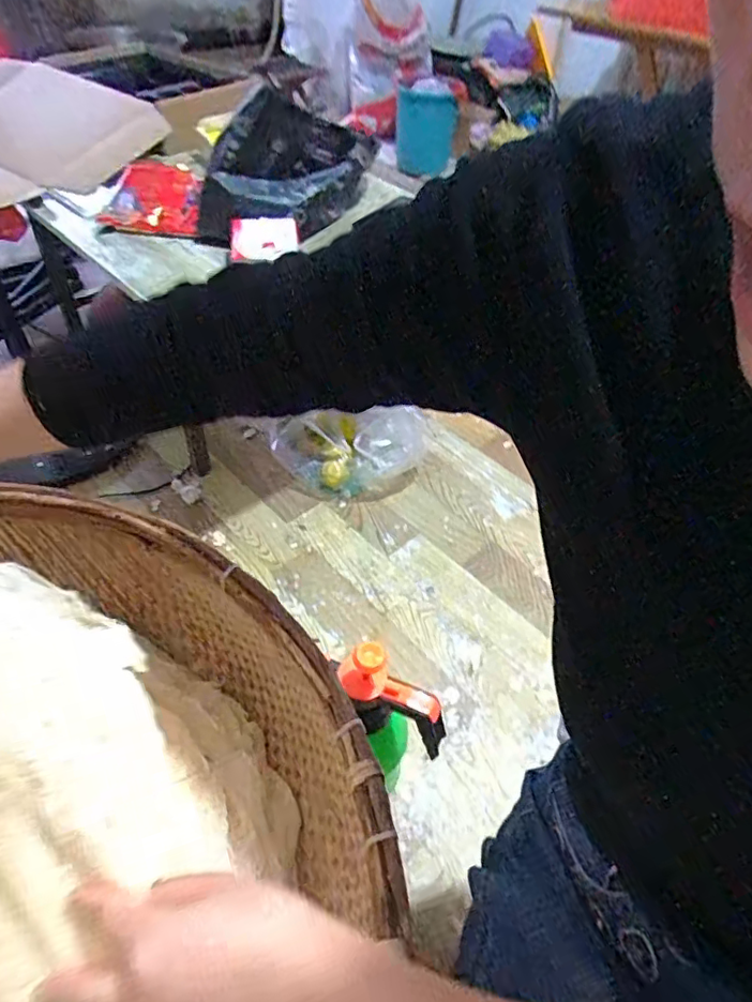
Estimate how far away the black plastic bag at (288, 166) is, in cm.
88.7
